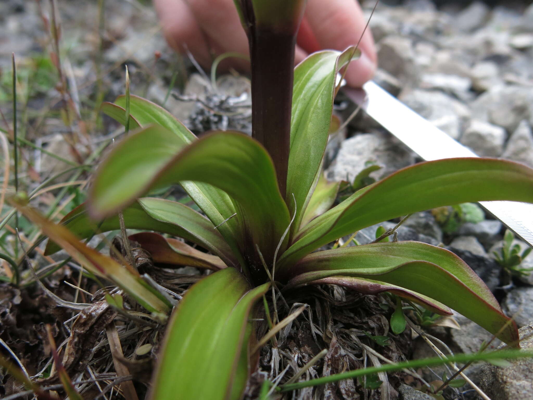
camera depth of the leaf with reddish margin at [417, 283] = 14 centimeters
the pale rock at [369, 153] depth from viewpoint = 25 centimeters
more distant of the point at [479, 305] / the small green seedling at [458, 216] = the small green seedling at [458, 216]
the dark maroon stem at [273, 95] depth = 14 centimeters
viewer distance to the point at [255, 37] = 13 centimeters
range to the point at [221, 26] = 29 centimeters
